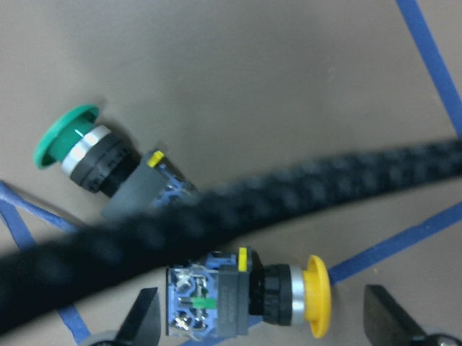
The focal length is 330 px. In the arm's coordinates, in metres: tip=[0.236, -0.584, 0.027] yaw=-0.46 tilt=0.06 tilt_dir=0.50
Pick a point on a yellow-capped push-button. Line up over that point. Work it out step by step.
Yellow-capped push-button: at (249, 295)
Going straight down, the gripper lands at: (258, 294)
Error right in the image ≈ -0.005 m
Error up in the image ≈ 0.001 m
Image right, in the arm's axes = (cos(yaw), sin(yaw)) = (cos(-0.46), sin(-0.46)) = (0.896, -0.444)
Image up, in the arm's axes = (-sin(yaw), cos(yaw)) = (0.444, 0.896)
Move = error right × image right + error up × image up = -0.005 × (0.896, -0.444) + 0.001 × (0.444, 0.896) = (-0.004, 0.003) m
Goal = tip + move = (0.236, -0.584) + (-0.004, 0.003) = (0.232, -0.581) m
Length of the move = √((-0.004)² + 0.003²) = 0.005 m
Lined up before moving (within 0.02 m)? 0.005 < 0.02, so yes
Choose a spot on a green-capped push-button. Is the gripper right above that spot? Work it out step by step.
Green-capped push-button: at (94, 162)
Going straight down, the gripper lands at: (258, 294)
Error right in the image ≈ -0.074 m
Error up in the image ≈ 0.065 m
Image right, in the arm's axes = (cos(yaw), sin(yaw)) = (cos(-0.46), sin(-0.46)) = (0.896, -0.444)
Image up, in the arm's axes = (-sin(yaw), cos(yaw)) = (0.444, 0.896)
Move = error right × image right + error up × image up = -0.074 × (0.896, -0.444) + 0.065 × (0.444, 0.896) = (-0.037, 0.091) m
Goal = tip + move = (0.236, -0.584) + (-0.037, 0.091) = (0.199, -0.493) m
Length of the move = √((-0.037)² + 0.091²) = 0.098 m
Lined up (within 0.02 m)? 0.098 ≥ 0.02, so no
